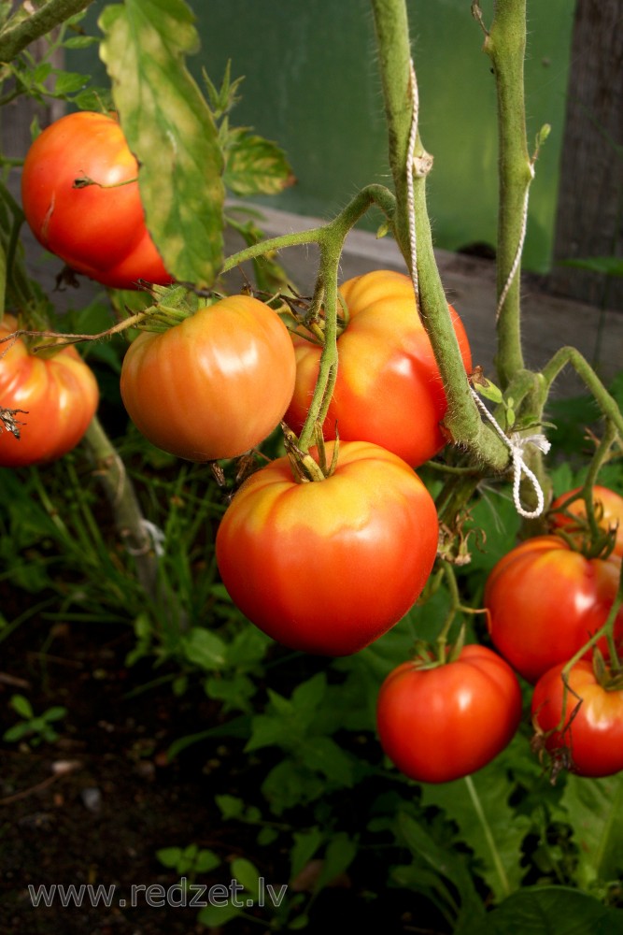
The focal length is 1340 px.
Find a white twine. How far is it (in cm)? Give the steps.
Position in the image: (515, 438)
Edge pixels: (410, 64), (541, 512)
Span in pixels = √((541 - 410)² + (512 - 64)²) = 467 px
Real span ≈ 17.5 cm
Depth = focal length · real span / span in pixels = 1340 · 17.5 / 467 = 50.2 cm
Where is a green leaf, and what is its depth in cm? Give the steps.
Position in the image: (486, 823)
Edge pixels: (465, 780), (516, 888)
Span in pixels = √((516 - 465)² + (888 - 780)²) = 119 px
Real span ≈ 6.5 cm
Depth = focal length · real span / span in pixels = 1340 · 6.5 / 119 = 73.2 cm
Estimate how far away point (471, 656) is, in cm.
59.0
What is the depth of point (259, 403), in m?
0.45
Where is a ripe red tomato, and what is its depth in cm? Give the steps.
Position in the image: (330, 550)
Edge pixels: (229, 593), (432, 503)
Span in pixels = √((432 - 229)² + (593 - 503)²) = 222 px
Real span ≈ 7.6 cm
Depth = focal length · real span / span in pixels = 1340 · 7.6 / 222 = 45.9 cm
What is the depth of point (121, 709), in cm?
94.9
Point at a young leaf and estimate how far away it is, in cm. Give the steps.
Position in the image: (255, 165)
Edge pixels: (227, 142), (283, 188)
Span in pixels = √((283 - 227)² + (188 - 142)²) = 72 px
Real span ≈ 3.6 cm
Depth = focal length · real span / span in pixels = 1340 · 3.6 / 72 = 67.0 cm
